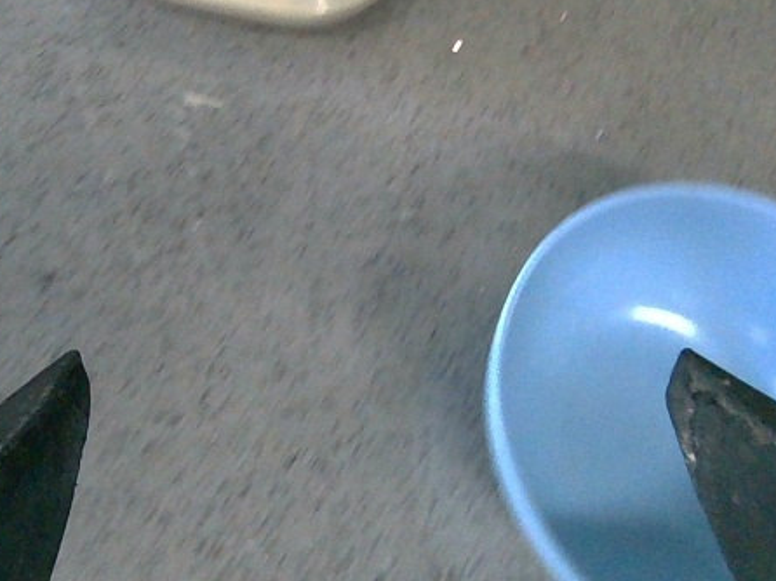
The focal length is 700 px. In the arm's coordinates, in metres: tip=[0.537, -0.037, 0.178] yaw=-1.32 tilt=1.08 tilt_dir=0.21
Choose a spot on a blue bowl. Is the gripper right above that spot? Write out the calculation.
Blue bowl: at (658, 270)
Spot straight below the gripper: (297, 526)
Error right in the image ≈ 0.120 m
Error up in the image ≈ 0.078 m
Image right, in the arm's axes = (cos(yaw), sin(yaw)) = (cos(-1.32), sin(-1.32)) = (0.248, -0.969)
Image up, in the arm's axes = (-sin(yaw), cos(yaw)) = (0.969, 0.248)
Move = error right × image right + error up × image up = 0.120 × (0.248, -0.969) + 0.078 × (0.969, 0.248) = (0.105, -0.097) m
Goal = tip + move = (0.537, -0.037) + (0.105, -0.097) = (0.642, -0.134) m
Length of the move = √(0.105² + (-0.097)²) = 0.143 m
Lined up (within 0.02 m)? 0.143 ≥ 0.02, so no
